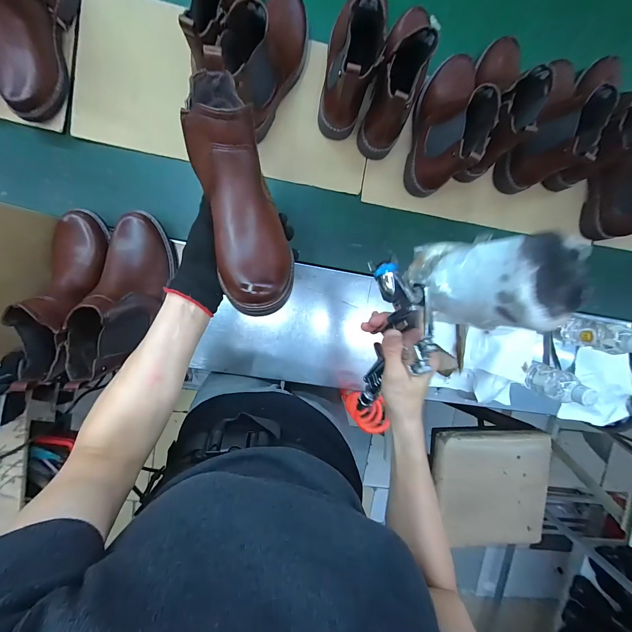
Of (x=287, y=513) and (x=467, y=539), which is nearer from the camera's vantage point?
(x=287, y=513)

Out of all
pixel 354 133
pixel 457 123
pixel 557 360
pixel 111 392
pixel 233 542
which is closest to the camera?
pixel 233 542

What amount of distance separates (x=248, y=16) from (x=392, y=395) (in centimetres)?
53.8

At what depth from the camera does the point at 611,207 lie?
56.8 centimetres

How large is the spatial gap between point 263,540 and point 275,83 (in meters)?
0.605

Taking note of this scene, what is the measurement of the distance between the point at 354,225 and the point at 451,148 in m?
0.202

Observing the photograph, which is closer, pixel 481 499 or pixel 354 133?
pixel 354 133

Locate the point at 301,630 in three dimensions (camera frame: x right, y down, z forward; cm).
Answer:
(-0.8, 18.2, 16.6)

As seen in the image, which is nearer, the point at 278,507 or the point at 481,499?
the point at 278,507

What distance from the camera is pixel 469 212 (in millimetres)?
603

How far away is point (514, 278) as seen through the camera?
0.219 metres

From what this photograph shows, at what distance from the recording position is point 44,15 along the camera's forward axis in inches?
17.02

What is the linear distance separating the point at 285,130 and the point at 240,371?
1.538ft

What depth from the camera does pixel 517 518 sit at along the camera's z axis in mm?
725

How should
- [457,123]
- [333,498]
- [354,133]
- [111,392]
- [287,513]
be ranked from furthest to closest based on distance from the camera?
[354,133], [457,123], [111,392], [333,498], [287,513]

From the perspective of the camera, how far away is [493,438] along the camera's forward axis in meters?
0.717

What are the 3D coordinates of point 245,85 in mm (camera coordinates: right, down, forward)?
(-102, -332, 413)

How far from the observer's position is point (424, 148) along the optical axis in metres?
0.508

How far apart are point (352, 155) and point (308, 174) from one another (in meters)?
0.093

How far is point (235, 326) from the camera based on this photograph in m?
0.555

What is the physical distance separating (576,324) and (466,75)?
54.1 cm

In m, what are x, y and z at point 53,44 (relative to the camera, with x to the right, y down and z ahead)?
(-0.420, -0.435, 0.458)

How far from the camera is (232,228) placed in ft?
1.020
